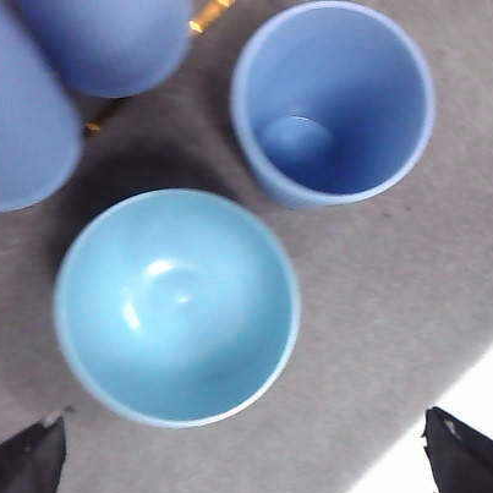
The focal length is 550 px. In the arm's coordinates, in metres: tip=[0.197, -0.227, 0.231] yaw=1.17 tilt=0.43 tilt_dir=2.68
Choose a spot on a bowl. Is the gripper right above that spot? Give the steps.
Bowl: at (176, 311)
Spot straight below the gripper: (240, 373)
Error right in the image ≈ -0.036 m
Error up in the image ≈ 0.035 m
Image right, in the arm's axes = (cos(yaw), sin(yaw)) = (cos(1.17), sin(1.17)) = (0.390, 0.921)
Image up, in the arm's axes = (-sin(yaw), cos(yaw)) = (-0.921, 0.390)
Move = error right × image right + error up × image up = -0.036 × (0.390, 0.921) + 0.035 × (-0.921, 0.390) = (-0.046, -0.020) m
Target = tip + move = (0.197, -0.227) + (-0.046, -0.020) = (0.151, -0.247) m
Distance to move = √((-0.046)² + (-0.020)²) = 0.050 m
Lined up (within 0.02 m)? 0.050 ≥ 0.02, so no
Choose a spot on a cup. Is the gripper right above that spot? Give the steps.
Cup: at (333, 100)
Spot straight below the gripper: (240, 373)
Error right in the image ≈ 0.051 m
Error up in the image ≈ 0.148 m
Image right, in the arm's axes = (cos(yaw), sin(yaw)) = (cos(1.17), sin(1.17)) = (0.390, 0.921)
Image up, in the arm's axes = (-sin(yaw), cos(yaw)) = (-0.921, 0.390)
Move = error right × image right + error up × image up = 0.051 × (0.390, 0.921) + 0.148 × (-0.921, 0.390) = (-0.116, 0.105) m
Target = tip + move = (0.197, -0.227) + (-0.116, 0.105) = (0.081, -0.122) m
Distance to move = √((-0.116)² + 0.105²) = 0.156 m
Lined up (within 0.02 m)? 0.156 ≥ 0.02, so no
